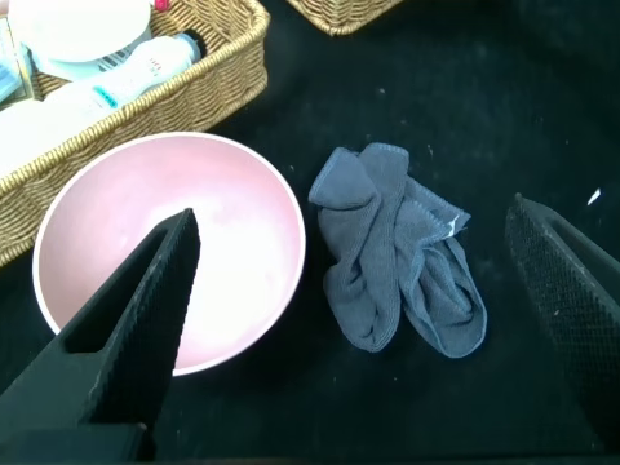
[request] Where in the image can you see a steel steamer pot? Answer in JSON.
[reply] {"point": null}
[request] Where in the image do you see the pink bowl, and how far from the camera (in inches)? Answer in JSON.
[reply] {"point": [237, 246], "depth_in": 11.8}
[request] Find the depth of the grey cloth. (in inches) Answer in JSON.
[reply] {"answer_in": 10.2}
